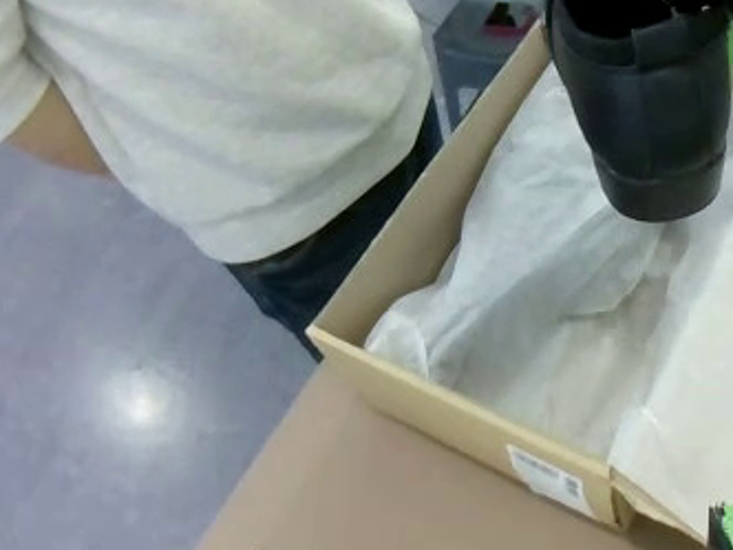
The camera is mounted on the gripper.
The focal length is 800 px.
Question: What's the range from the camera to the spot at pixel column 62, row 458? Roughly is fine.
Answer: 189 centimetres.

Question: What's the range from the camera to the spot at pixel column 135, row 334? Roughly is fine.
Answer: 202 centimetres.

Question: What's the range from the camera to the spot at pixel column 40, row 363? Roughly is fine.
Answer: 209 centimetres.

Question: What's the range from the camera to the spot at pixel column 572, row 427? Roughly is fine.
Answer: 53 centimetres.

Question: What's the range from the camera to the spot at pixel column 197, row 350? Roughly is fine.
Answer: 192 centimetres.

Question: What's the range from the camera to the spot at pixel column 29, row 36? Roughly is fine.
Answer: 57 centimetres.

